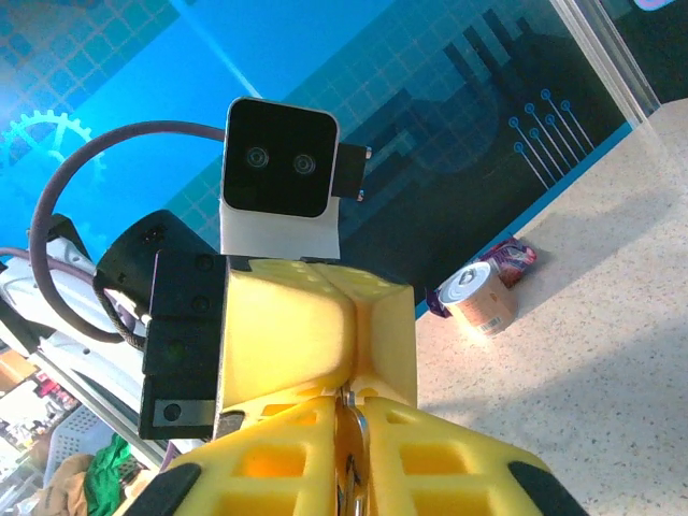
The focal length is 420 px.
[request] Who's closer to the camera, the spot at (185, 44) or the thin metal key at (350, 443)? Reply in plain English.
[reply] Depth-wise, of the spot at (185, 44) and the thin metal key at (350, 443), the nearer is the thin metal key at (350, 443).
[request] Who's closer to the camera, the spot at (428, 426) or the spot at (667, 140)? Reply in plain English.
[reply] Depth-wise, of the spot at (428, 426) and the spot at (667, 140), the nearer is the spot at (428, 426).
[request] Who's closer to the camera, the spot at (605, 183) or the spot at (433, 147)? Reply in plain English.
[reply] Depth-wise, of the spot at (605, 183) and the spot at (433, 147), the nearer is the spot at (605, 183).
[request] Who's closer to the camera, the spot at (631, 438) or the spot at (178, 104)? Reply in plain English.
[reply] Depth-wise, of the spot at (631, 438) and the spot at (178, 104), the nearer is the spot at (631, 438).
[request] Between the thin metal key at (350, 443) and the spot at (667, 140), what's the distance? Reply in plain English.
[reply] Going straight from the thin metal key at (350, 443) to the spot at (667, 140) covers 71.2 cm.
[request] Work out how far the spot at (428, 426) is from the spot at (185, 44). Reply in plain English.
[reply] A straight line from the spot at (428, 426) to the spot at (185, 44) would be 71.8 cm long.
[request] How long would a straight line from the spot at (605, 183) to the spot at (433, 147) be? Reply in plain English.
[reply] As the crow flies, the spot at (605, 183) to the spot at (433, 147) is 26.6 cm.
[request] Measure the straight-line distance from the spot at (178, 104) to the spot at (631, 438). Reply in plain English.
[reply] From the spot at (178, 104) to the spot at (631, 438) it is 68.9 cm.
